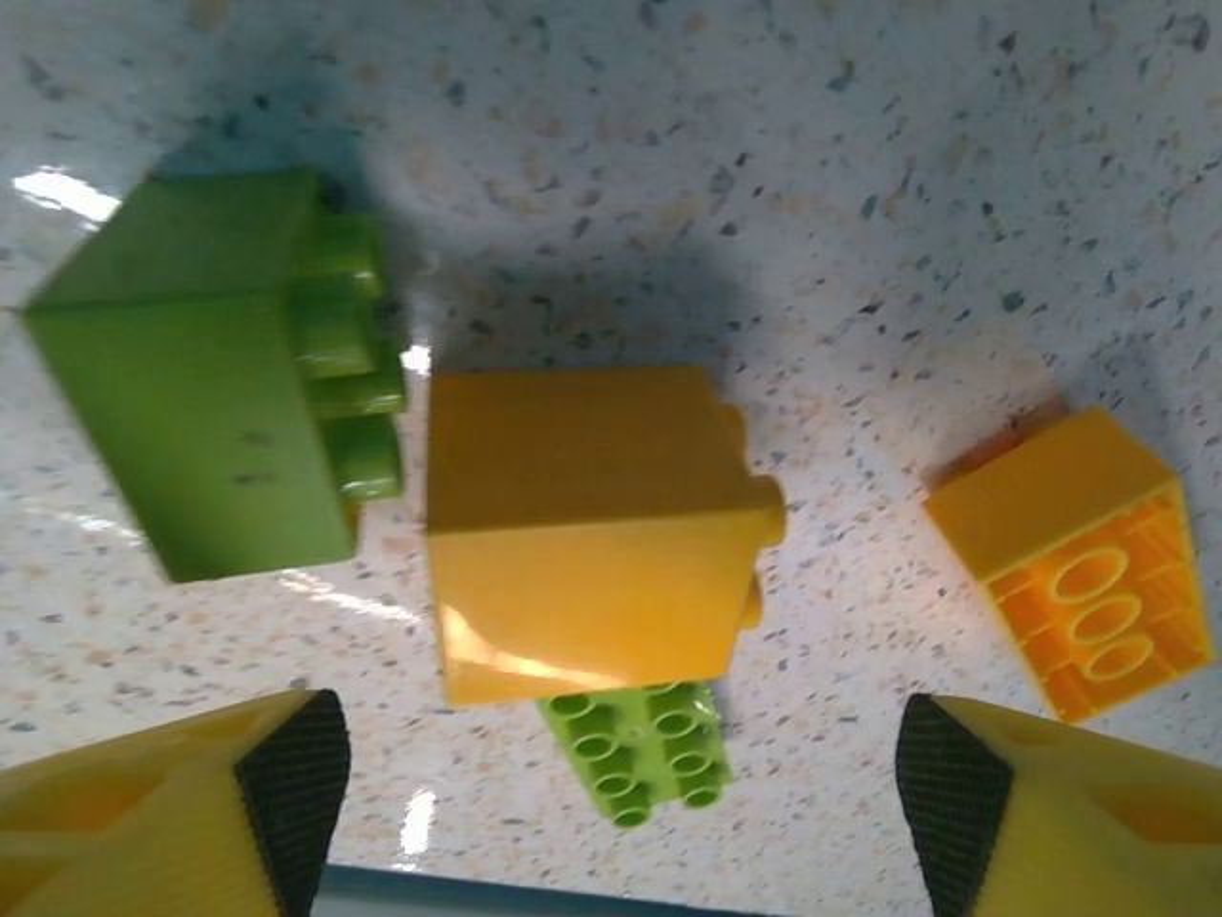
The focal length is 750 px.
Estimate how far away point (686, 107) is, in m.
0.09
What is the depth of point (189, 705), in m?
0.14
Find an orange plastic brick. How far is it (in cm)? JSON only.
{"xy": [1079, 564], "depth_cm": 12.1}
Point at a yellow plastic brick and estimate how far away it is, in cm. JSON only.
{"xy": [583, 535], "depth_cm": 8.1}
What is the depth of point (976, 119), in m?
0.09
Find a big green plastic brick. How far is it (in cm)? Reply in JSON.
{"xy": [210, 373], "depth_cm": 6.2}
